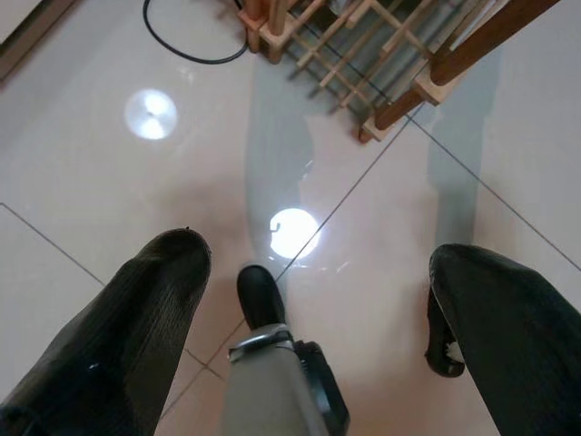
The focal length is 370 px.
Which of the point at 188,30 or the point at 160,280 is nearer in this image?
the point at 160,280

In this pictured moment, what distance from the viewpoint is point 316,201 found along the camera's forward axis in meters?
0.661

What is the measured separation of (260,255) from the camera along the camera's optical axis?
661 millimetres

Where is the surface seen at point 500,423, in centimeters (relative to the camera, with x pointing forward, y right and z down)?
(7.7, 4.3, 4.2)

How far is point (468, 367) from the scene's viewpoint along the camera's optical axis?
0.089 m

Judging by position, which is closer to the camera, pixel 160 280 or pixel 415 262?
pixel 160 280

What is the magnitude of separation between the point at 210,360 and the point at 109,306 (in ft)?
2.123

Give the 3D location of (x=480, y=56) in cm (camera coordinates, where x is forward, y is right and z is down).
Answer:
(32.7, 16.6, -14.6)

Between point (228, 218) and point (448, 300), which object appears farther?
point (228, 218)

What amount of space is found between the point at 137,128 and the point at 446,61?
477 mm

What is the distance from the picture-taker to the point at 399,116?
1.699 feet

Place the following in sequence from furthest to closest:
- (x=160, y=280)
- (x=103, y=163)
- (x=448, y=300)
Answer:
(x=103, y=163) → (x=448, y=300) → (x=160, y=280)

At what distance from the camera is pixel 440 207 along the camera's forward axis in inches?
26.94

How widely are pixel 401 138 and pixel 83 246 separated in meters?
0.577

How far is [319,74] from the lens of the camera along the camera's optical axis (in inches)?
25.39

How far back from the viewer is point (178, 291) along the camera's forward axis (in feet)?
0.263

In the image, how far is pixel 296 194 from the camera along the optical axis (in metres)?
0.657

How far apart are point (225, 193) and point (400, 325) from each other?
40.0cm

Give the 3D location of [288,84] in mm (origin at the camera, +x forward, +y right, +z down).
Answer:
(648, -10, -237)

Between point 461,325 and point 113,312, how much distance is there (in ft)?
0.255

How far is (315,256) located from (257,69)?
346mm

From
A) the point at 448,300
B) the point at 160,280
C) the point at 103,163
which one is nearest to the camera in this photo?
the point at 160,280

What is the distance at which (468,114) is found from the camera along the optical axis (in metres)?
0.678
